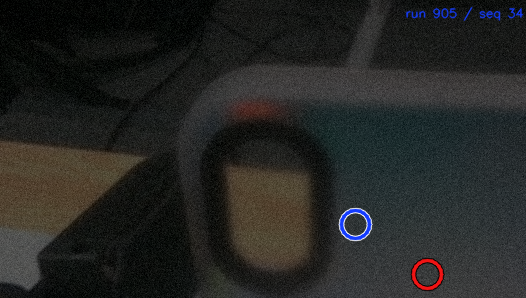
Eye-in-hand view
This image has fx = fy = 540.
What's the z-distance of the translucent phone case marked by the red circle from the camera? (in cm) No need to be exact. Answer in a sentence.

I'd estimate 8 centimeters.

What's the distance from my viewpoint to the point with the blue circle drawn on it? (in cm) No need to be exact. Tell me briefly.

8 centimeters.

